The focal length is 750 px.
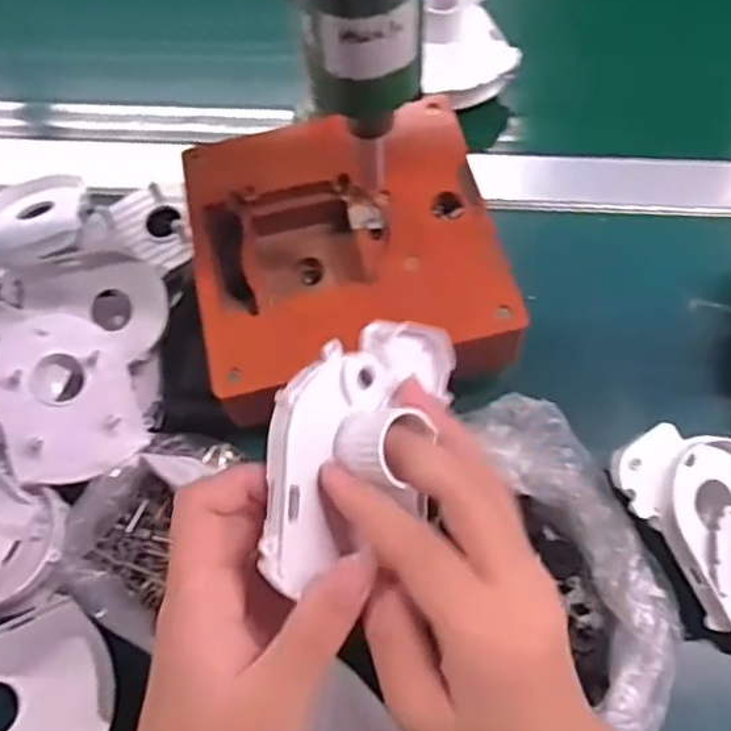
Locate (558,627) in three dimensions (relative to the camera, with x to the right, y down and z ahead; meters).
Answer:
(0.062, 0.084, 0.239)

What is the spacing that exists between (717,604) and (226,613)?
0.226 m

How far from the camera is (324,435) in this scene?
257 millimetres

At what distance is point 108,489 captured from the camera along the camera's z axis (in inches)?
14.45

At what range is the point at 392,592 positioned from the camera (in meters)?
0.237

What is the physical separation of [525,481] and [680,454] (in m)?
0.073

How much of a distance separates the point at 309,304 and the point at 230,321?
1.55 inches

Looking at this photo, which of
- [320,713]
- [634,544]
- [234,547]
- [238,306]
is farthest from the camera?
[238,306]

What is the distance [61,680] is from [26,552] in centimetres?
6.0

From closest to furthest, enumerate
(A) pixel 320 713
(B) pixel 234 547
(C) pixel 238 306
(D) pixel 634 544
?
(B) pixel 234 547, (A) pixel 320 713, (D) pixel 634 544, (C) pixel 238 306

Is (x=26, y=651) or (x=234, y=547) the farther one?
(x=26, y=651)

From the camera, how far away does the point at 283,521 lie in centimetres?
24.6

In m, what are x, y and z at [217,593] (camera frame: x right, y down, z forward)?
(-0.048, 0.074, 0.243)

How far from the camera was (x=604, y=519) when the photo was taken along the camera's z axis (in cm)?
35.6

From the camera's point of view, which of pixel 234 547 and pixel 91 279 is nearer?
pixel 234 547

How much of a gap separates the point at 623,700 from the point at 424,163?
0.273 m

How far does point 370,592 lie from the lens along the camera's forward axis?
0.240m

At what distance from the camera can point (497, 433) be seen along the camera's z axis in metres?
0.365

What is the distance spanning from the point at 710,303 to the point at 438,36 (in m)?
0.234

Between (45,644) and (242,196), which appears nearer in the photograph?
(45,644)

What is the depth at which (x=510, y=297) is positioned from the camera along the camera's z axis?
35.8 cm

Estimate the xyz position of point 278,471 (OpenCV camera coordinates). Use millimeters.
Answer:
(-29, 36, 252)

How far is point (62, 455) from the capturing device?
370 millimetres
